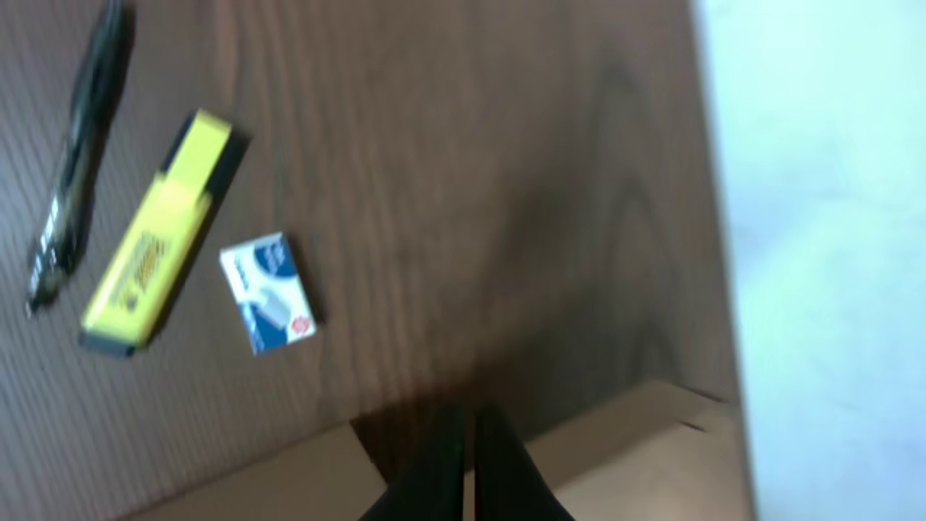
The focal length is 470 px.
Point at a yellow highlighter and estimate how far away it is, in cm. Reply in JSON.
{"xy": [191, 183], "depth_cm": 21.4}
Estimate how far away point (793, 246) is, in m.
0.360
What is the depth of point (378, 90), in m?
0.262
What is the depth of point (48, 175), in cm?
20.4
